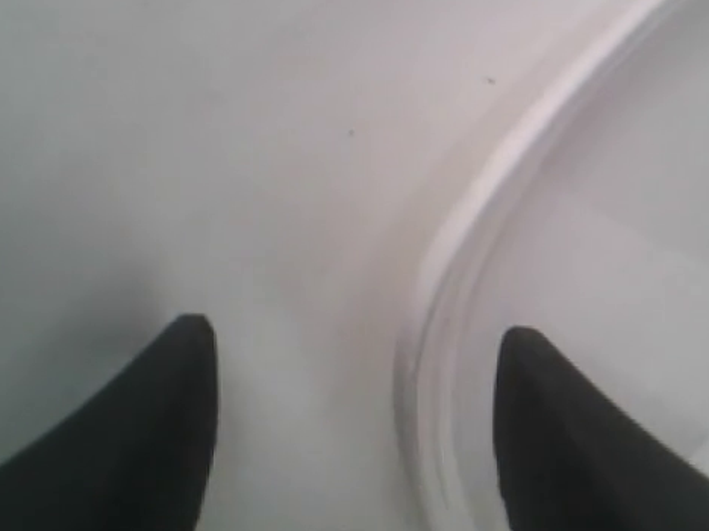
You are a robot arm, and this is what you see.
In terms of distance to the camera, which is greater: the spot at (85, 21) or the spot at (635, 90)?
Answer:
the spot at (635, 90)
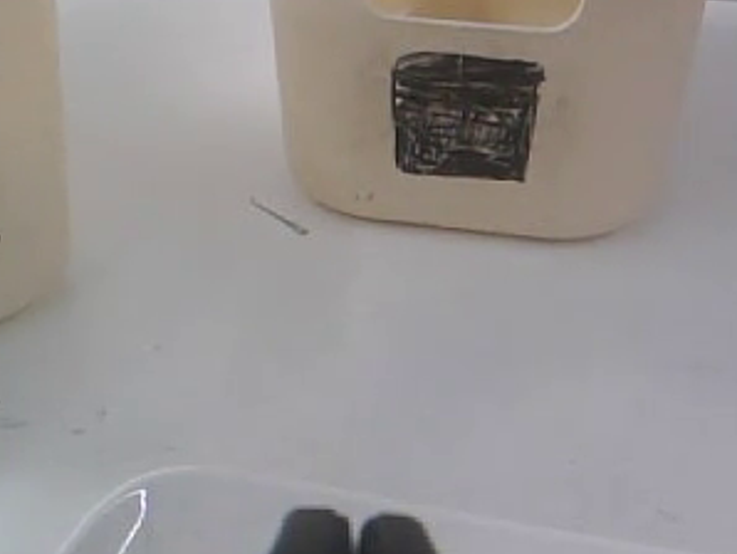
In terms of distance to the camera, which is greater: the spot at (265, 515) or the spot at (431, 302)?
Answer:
the spot at (431, 302)
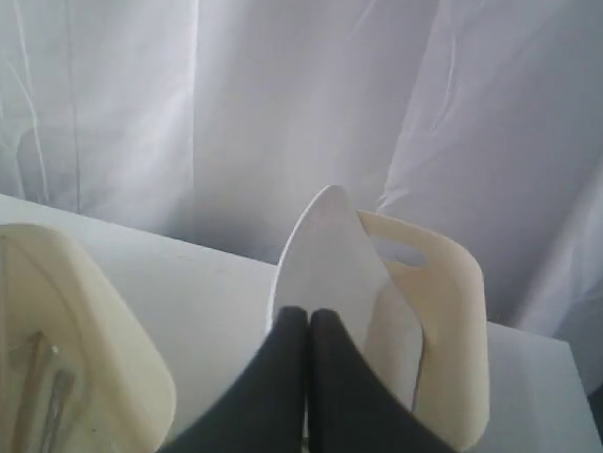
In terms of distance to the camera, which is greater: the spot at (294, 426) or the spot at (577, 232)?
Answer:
the spot at (577, 232)
